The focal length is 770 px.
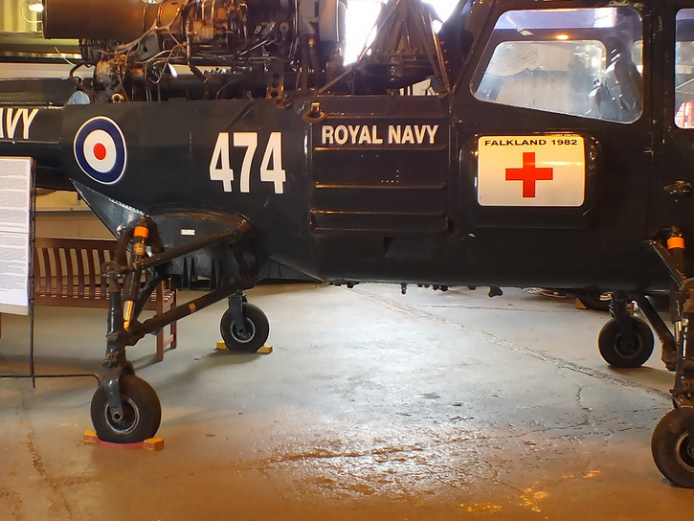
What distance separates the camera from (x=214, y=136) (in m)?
4.55

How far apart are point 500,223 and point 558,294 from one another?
5527 millimetres

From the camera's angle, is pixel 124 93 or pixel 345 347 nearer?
pixel 124 93

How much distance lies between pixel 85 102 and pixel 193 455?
2.45 metres

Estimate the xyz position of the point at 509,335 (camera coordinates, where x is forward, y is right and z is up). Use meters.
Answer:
(7.48, 1.43, -0.65)

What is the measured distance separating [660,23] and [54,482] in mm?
3930

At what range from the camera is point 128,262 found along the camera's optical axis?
4.54 m

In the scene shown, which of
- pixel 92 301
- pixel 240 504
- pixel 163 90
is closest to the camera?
pixel 240 504

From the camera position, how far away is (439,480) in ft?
14.3

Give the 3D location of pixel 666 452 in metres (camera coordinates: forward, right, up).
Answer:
(4.39, 1.60, -0.95)

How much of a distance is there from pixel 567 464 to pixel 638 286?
3.46 ft

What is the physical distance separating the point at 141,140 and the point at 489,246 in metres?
2.18

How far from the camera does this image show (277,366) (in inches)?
245

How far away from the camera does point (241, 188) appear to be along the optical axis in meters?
4.55

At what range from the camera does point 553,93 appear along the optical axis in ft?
14.1

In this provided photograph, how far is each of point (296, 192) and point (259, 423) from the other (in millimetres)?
1524

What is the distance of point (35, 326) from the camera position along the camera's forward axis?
733 centimetres

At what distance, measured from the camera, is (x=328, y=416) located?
517 cm

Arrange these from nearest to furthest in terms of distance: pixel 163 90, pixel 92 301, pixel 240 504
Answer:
pixel 240 504 → pixel 163 90 → pixel 92 301

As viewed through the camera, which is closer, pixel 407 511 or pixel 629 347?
pixel 407 511

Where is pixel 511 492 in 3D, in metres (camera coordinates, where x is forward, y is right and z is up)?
(4.26, 0.80, -1.15)

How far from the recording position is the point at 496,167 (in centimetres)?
421
